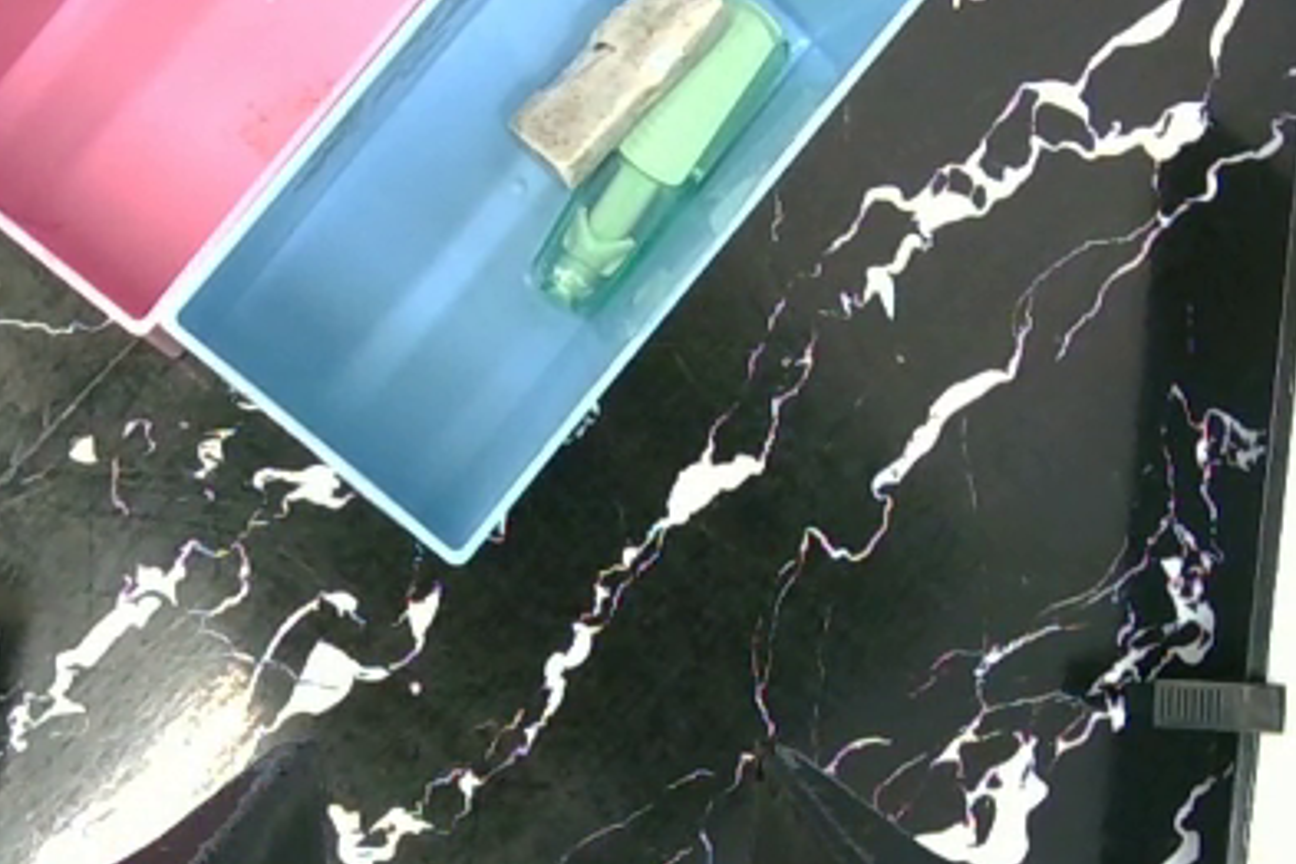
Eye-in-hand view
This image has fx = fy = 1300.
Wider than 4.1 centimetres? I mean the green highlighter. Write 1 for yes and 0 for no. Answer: 0
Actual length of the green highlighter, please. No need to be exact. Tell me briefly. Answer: I make the green highlighter about 8 centimetres.
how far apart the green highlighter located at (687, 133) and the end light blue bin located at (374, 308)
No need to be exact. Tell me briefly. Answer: They're about 9 centimetres apart.
